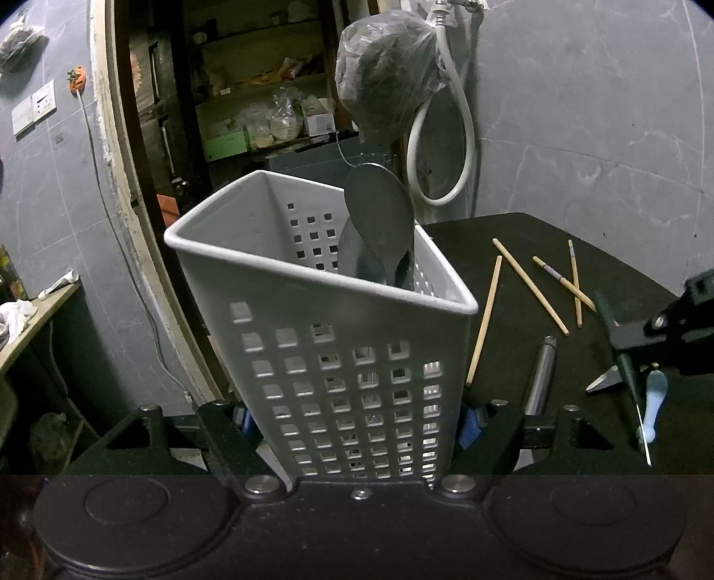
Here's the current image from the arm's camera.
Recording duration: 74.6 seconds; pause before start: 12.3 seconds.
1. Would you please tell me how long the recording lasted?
The recording lasted 74.6 seconds.
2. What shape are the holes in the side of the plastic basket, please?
The holes are roughly square.
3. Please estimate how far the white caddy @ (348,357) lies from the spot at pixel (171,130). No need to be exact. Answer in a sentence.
Taking depth into account, the white caddy @ (348,357) and the spot at pixel (171,130) are 1586 mm apart.
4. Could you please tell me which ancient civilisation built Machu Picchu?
Machu Picchu was built by the Inca civilisation.
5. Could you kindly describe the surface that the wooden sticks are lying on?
They are lying on a dark, flat tabletop.
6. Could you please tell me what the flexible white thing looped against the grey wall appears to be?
It appears to be a white hose.
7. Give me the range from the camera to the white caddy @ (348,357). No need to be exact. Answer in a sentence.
The white caddy @ (348,357) is at a depth of 92 mm.
